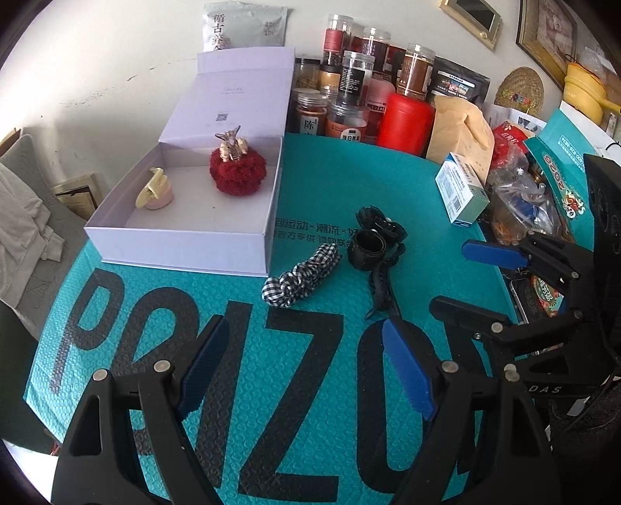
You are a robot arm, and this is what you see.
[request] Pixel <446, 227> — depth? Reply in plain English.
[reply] From the lens, pixel <446, 227> is about 34.2cm away.
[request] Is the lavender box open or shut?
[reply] The lavender box is open, with its lid raised at the back.
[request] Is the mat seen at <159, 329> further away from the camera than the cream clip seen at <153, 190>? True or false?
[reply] false
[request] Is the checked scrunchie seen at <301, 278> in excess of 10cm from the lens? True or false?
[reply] true
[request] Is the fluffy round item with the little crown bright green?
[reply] No, the fluffy round item is dark red.
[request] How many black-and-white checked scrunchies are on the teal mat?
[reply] There is one black-and-white checked scrunchie on the mat.
